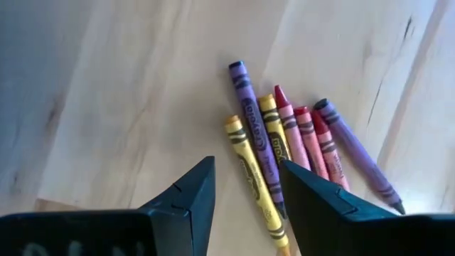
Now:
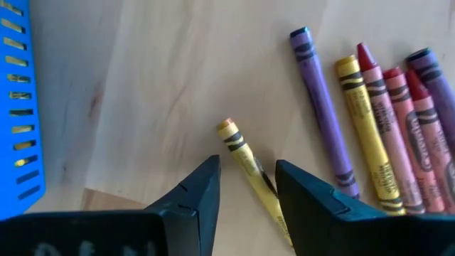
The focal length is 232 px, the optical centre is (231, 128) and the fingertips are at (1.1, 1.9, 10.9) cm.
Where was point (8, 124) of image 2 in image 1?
out of view
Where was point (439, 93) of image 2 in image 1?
[339, 133]
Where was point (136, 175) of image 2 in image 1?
[95, 186]
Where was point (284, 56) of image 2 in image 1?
[223, 83]
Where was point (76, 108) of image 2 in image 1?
[32, 119]
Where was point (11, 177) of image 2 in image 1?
out of view
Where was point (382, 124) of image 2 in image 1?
[293, 151]
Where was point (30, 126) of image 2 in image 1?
out of view
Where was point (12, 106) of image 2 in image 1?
out of view
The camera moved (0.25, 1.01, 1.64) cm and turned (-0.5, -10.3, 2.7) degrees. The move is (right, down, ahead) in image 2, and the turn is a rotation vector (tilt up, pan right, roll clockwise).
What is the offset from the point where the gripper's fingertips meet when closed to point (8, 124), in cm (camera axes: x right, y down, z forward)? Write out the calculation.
Same point in image 1: out of view, so can't triangulate
Estimated depth ≈ 8.9 cm
Right of the camera = (x − centre x) × depth ÷ focal length = (8 − 231) × 8.9 ÷ 232 = -8.6 cm
Down from the camera = (y − centre y) × depth ÷ focal length = (124 − 128) × 8.9 ÷ 232 = -0.2 cm
From the fingertips = (right, down, depth) − fingertips = (-8.6, -0.2, 8.9) − (1.1, 1.9, 10.9) = (-9.7, -2.1, -2.0) cm
Would closing now pinch that exact spot? no
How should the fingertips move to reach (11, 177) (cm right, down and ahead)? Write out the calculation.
Same point in image 1: out of view, so can't triangulate
Estimated depth ≈ 9.0 cm
Right of the camera = (x − centre x) × depth ÷ focal length = (11 − 231) × 9.0 ÷ 232 = -8.5 cm
Down from the camera = (y − centre y) × depth ÷ focal length = (177 − 128) × 9.0 ÷ 232 = 1.9 cm
From the fingertips = (right, down, depth) − fingertips = (-8.5, 1.9, 9.0) − (1.1, 1.9, 10.9) = (-9.6, 0.0, -1.9) cm
Would closing now pinch that exact spot? no
